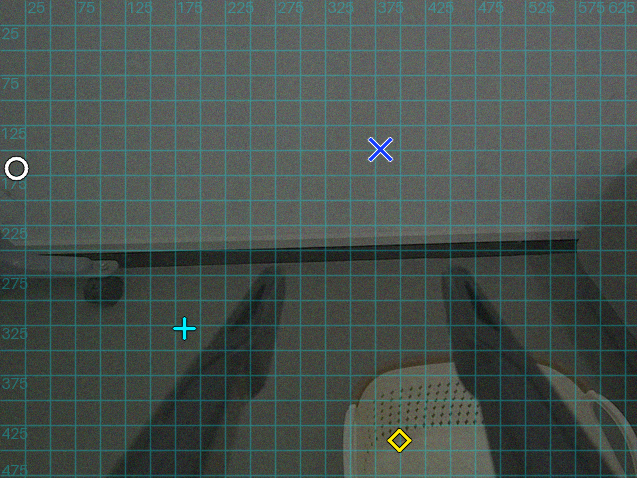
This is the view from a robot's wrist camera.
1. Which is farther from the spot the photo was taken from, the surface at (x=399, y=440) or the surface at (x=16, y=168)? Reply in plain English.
Comparing the surface at (x=399, y=440) with the surface at (x=16, y=168), the object at greater depth is the surface at (x=16, y=168).
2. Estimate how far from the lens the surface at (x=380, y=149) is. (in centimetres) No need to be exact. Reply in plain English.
From the look of it, the surface at (x=380, y=149) is 69 cm from the camera.
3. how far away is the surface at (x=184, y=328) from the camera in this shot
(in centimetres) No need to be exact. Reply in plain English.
The surface at (x=184, y=328) sits 71 cm from the camera.
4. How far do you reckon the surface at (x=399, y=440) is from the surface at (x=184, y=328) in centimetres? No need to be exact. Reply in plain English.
The Euclidean distance from the surface at (x=399, y=440) to the surface at (x=184, y=328) measures 41 cm.
